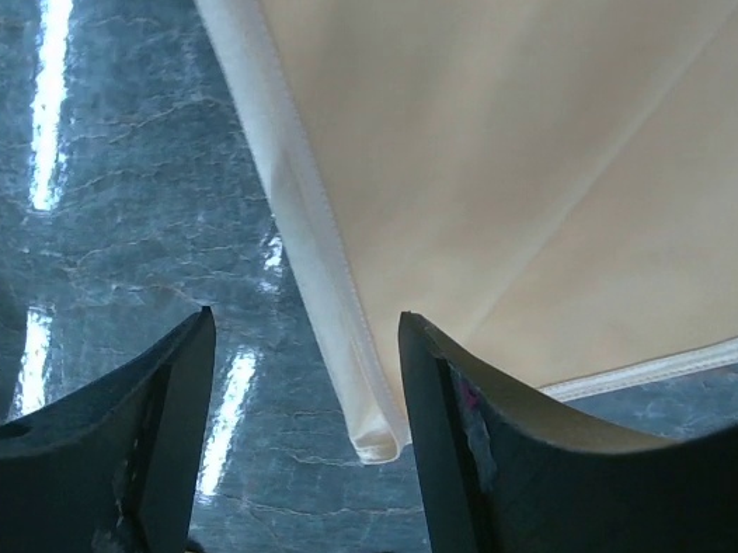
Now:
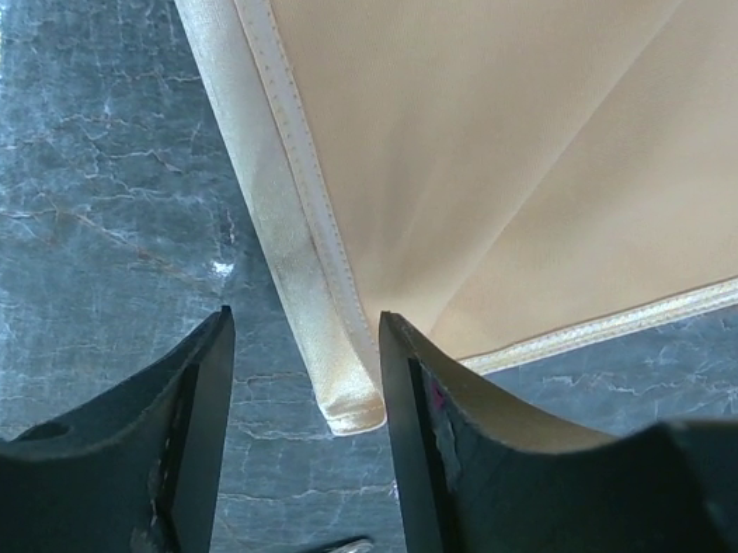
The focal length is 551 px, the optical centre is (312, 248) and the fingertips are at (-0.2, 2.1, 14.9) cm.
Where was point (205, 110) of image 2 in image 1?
[269, 218]
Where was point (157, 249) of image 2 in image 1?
[230, 314]
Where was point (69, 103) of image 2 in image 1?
[175, 214]
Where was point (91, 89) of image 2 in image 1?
[190, 205]
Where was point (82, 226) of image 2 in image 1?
[177, 297]
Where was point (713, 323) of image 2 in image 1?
[694, 384]
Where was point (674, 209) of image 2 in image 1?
[642, 292]
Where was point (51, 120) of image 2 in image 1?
[161, 225]
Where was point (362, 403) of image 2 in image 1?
[384, 439]
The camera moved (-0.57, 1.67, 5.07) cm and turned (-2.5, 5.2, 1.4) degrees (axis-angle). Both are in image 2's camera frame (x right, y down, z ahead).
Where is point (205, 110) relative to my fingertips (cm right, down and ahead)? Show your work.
In image 1: (269, 218)
Lens distortion: small
Without the rotation = (269, 218) rotated by (2.5, -5.2, -1.4) degrees = (217, 195)
Disparity in y = 195 - 110 = 85 px
Pixels from centre = 195 - 248 = -53 px
Depth = (focal length * move down - pixels from centre * move ahead) / disparity = (551 * 1.67 - (-53) * 5.07) / 85 = (920.17 - (-268.71)) / 85 = 1188.88 / 85 = 14.0 cm
Right of the camera = (x - centre x) * depth / focal length = (205 - 312) * 14.0 / 551 = -2.7 cm
Down from the camera = (y - centre y) * depth / focal length = (110 - 248) * 14.0 / 551 = -3.5 cm
Offset = (right, down, depth) - fingertips = (-2.7, -3.5, 14.0) - (-0.2, 2.1, 14.9) = (-2.5, -5.6, -0.9) cm
Between the fingers? no
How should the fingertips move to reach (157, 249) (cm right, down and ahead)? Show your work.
In image 1: (230, 314)
Lens distortion: small
Without the rotation = (230, 314) rotated by (2.5, -5.2, -1.4) degrees = (180, 293)
Disparity in y = 293 - 249 = 44 px
Pixels from centre = 293 - 248 = 45 px
Depth = (focal length * move down - pixels from centre * move ahead) / disparity = (551 * 1.67 - 45 * 5.07) / 44 = (920.17 - 228.15) / 44 = 692.02 / 44 = 15.7 cm
Right of the camera = (x - centre x) * depth / focal length = (157 - 312) * 15.7 / 551 = -4.4 cm
Down from the camera = (y - centre y) * depth / focal length = (249 - 248) * 15.7 / 551 = 0.0 cm
Offset = (right, down, depth) - fingertips = (-4.4, 0.0, 15.7) - (-0.2, 2.1, 14.9) = (-4.2, -2.1, 0.8) cm
Between the fingers? no
